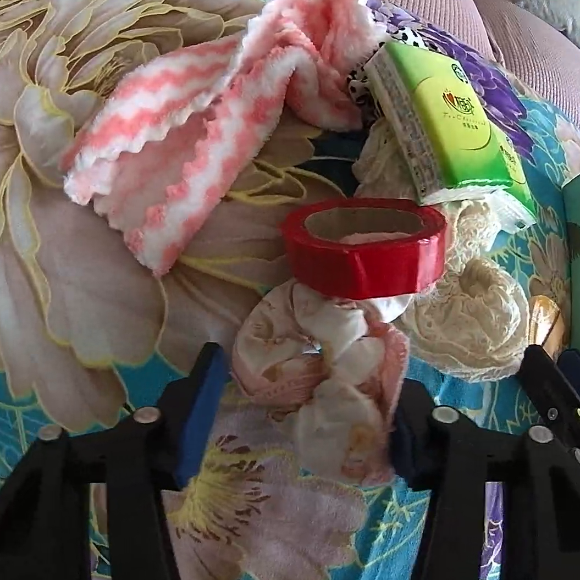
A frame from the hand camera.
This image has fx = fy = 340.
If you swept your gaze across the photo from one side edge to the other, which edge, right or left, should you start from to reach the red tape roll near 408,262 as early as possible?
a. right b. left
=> a
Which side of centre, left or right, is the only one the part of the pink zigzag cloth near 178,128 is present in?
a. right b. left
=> b
